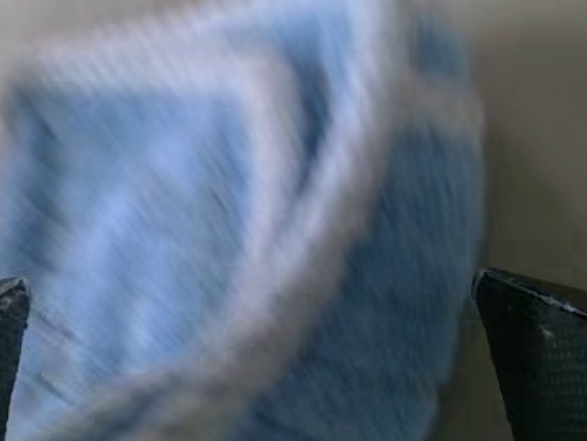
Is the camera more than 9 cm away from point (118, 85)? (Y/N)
Y
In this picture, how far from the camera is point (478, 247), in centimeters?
11.1
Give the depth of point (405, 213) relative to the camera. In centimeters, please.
9.7
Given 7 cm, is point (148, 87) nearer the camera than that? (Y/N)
N
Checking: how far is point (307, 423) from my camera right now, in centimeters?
9.6
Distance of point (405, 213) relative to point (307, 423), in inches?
1.3
